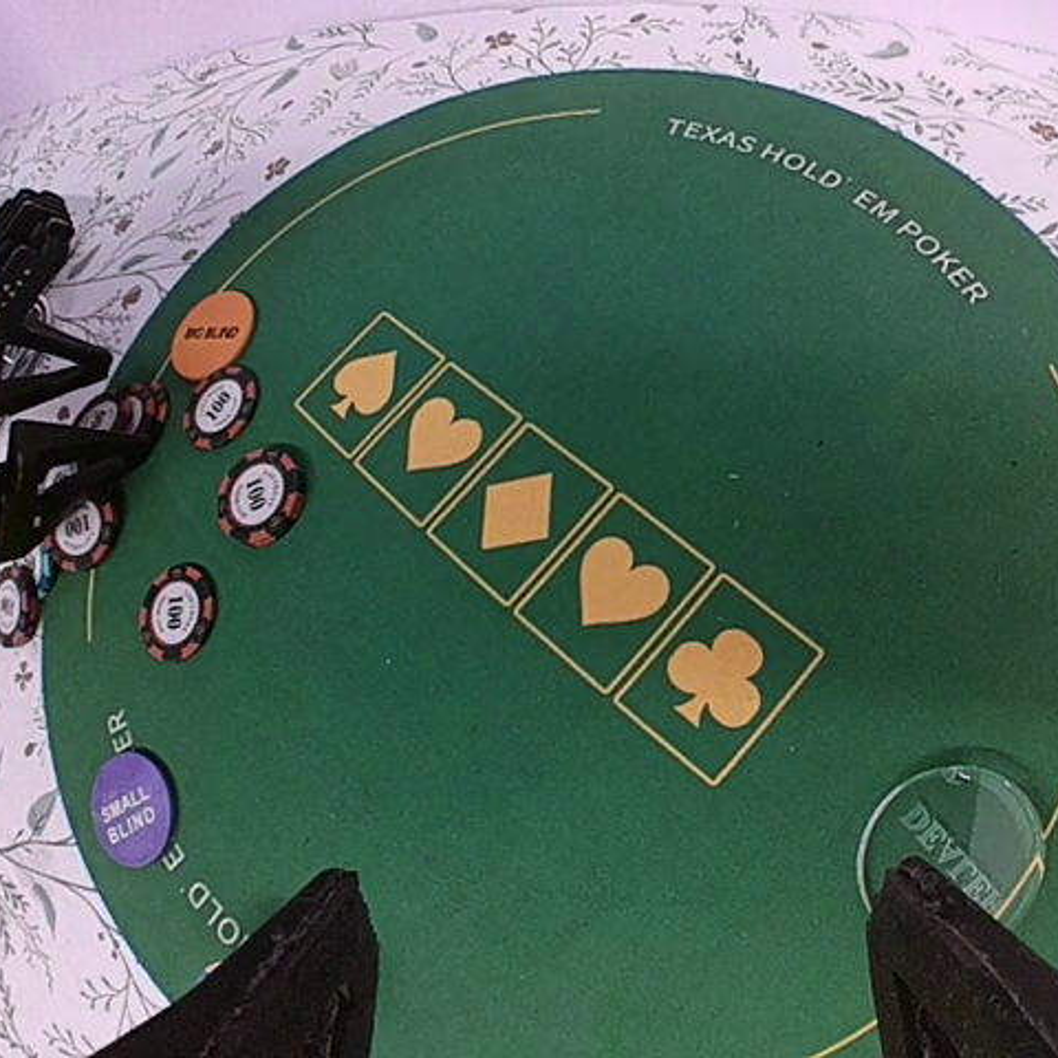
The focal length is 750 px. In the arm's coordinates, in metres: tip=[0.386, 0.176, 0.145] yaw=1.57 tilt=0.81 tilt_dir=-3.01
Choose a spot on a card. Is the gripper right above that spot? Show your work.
Card: pixel (616, 589)
Spot straight below the gripper: (681, 845)
Offset right in the picture ≈ -0.018 m
Offset up in the picture ≈ 0.084 m
Picture right, in the arm's axes = (cos(yaw), sin(yaw)) = (cos(1.57), sin(1.57)) = (0.001, 1.000)
Picture up, in the arm's axes = (-sin(yaw), cos(yaw)) = (-1.000, 0.001)
Move = offset right · picture right + offset up · picture up = -0.018 · (0.001, 1.000) + 0.084 · (-1.000, 0.001) = (-0.084, -0.018) m
Target = tip + move = (0.386, 0.176) + (-0.084, -0.018) = (0.302, 0.158) m
Length of the move = √((-0.084)² + (-0.018)²) = 0.086 m
Lined up (within 0.02 m)? 0.086 ≥ 0.02, so no
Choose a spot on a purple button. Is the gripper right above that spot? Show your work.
Purple button: pixel (131, 805)
Spot straight below the gripper: (681, 845)
Offset right in the picture ≈ -0.214 m
Offset up in the picture ≈ 0.002 m
Picture right, in the arm's axes = (cos(yaw), sin(yaw)) = (cos(1.57), sin(1.57)) = (0.001, 1.000)
Picture up, in the arm's axes = (-sin(yaw), cos(yaw)) = (-1.000, 0.001)
Move = offset right · picture right + offset up · picture up = -0.214 · (0.001, 1.000) + 0.002 · (-1.000, 0.001) = (-0.002, -0.214) m
Target = tip + move = (0.386, 0.176) + (-0.002, -0.214) = (0.384, -0.038) m
Length of the move = √((-0.002)² + (-0.214)²) = 0.214 m
Lined up (within 0.02 m)? 0.214 ≥ 0.02, so no
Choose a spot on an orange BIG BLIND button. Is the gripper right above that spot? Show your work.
Orange BIG BLIND button: pixel (214, 336)
Spot straight below the gripper: (681, 845)
Offset right in the picture ≈ -0.204 m
Offset up in the picture ≈ 0.214 m
Picture right, in the arm's axes = (cos(yaw), sin(yaw)) = (cos(1.57), sin(1.57)) = (0.001, 1.000)
Picture up, in the arm's axes = (-sin(yaw), cos(yaw)) = (-1.000, 0.001)
Move = offset right · picture right + offset up · picture up = -0.204 · (0.001, 1.000) + 0.214 · (-1.000, 0.001) = (-0.214, -0.204) m
Target = tip + move = (0.386, 0.176) + (-0.214, -0.204) = (0.172, -0.028) m
Length of the move = √((-0.214)² + (-0.204)²) = 0.296 m
Lined up (within 0.02 m)? 0.296 ≥ 0.02, so no
